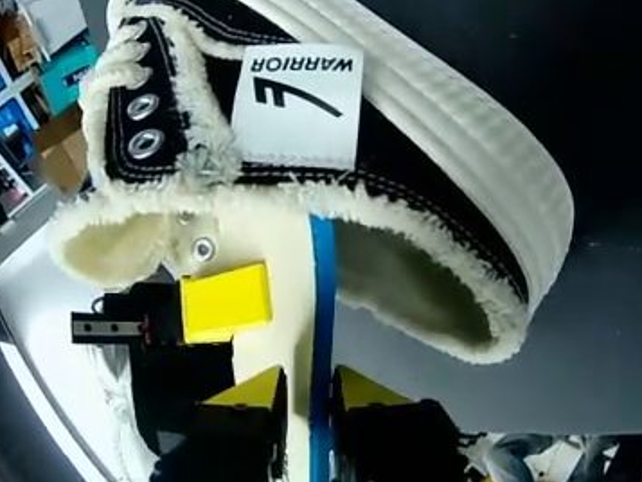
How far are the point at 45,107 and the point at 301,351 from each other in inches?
126.92

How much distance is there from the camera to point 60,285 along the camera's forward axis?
2906 millimetres

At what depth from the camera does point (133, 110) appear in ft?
0.345

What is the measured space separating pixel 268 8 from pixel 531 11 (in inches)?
3.33

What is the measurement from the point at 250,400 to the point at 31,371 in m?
3.799

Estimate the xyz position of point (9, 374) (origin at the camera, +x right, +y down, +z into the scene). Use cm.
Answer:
(-247.9, 112.7, 213.7)

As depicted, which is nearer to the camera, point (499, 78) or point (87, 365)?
point (499, 78)

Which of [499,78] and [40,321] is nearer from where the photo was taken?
[499,78]

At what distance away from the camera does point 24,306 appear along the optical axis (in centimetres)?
275.6

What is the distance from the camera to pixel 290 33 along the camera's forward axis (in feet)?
0.354

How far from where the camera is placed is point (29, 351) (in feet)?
8.648

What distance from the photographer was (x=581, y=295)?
122 millimetres

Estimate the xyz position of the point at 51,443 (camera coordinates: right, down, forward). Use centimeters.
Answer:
(-205.4, 161.2, 206.5)

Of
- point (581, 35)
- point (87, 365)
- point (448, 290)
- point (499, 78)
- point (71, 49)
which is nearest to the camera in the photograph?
point (581, 35)

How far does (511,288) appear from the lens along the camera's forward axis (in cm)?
9.1

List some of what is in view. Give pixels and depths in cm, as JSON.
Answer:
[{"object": "shoe", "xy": [421, 150], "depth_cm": 9.8}]

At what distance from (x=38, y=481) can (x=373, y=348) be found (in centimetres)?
329.3

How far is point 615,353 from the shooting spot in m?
0.119
